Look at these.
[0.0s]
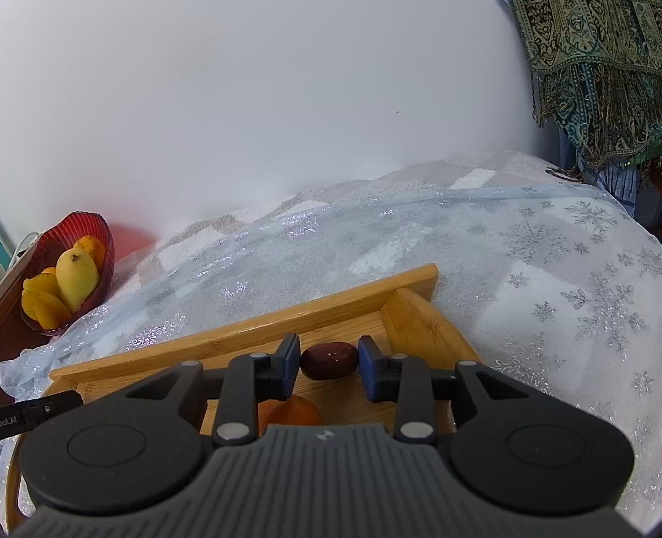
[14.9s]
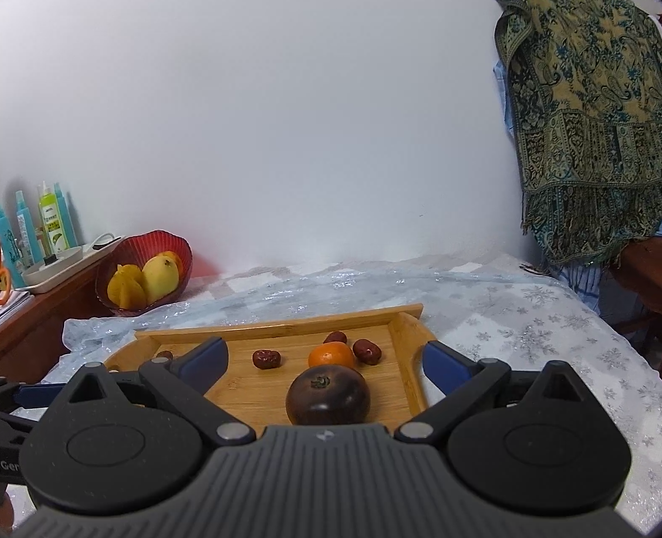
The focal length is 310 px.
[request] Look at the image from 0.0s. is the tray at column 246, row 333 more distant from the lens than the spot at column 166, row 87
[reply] No.
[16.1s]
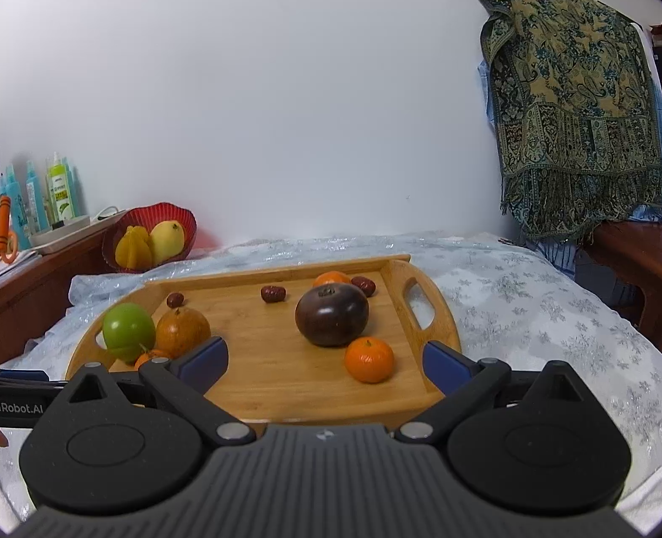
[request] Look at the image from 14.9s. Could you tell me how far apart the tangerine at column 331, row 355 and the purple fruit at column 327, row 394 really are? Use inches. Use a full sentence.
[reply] The estimated distance from the purple fruit at column 327, row 394 to the tangerine at column 331, row 355 is 2 inches.
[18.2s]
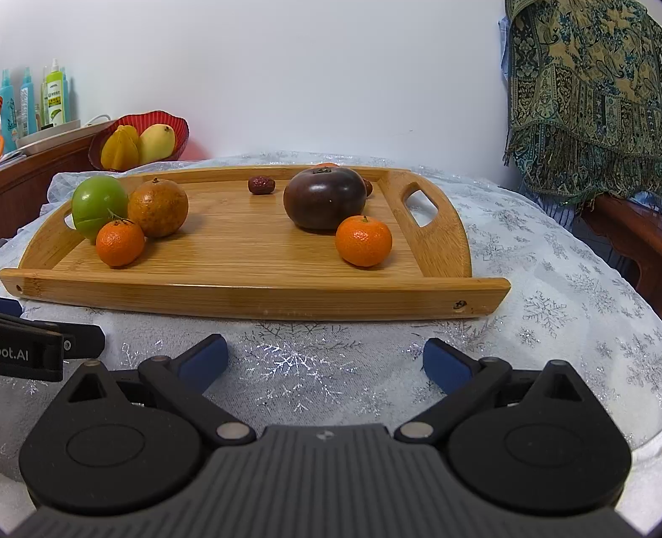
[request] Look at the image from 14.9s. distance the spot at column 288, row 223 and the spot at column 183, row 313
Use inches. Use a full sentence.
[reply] The 3D distance between the spot at column 288, row 223 and the spot at column 183, row 313 comes to 12 inches.
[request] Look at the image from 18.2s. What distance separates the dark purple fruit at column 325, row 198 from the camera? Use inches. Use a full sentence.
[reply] Relative to the camera, the dark purple fruit at column 325, row 198 sits at a depth of 9 inches.
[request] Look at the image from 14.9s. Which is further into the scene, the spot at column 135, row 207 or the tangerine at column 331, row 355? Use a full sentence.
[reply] Ranking the spot at column 135, row 207 and the tangerine at column 331, row 355 by depth, the farther comes out as the spot at column 135, row 207.
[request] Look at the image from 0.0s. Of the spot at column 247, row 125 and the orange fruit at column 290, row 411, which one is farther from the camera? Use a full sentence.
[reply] Of the orange fruit at column 290, row 411 and the spot at column 247, row 125, the more remote from the camera is the spot at column 247, row 125.
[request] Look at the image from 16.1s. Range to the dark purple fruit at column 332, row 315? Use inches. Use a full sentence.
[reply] The depth of the dark purple fruit at column 332, row 315 is 10 inches.
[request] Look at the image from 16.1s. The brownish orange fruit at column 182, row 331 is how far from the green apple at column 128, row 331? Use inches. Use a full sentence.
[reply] The 3D distance between the green apple at column 128, row 331 and the brownish orange fruit at column 182, row 331 comes to 2 inches.
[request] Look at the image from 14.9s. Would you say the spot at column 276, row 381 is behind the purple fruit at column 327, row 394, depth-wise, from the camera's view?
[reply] Yes.
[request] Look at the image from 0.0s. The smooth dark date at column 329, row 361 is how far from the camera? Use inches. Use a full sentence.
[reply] The camera is separated from the smooth dark date at column 329, row 361 by 5 inches.
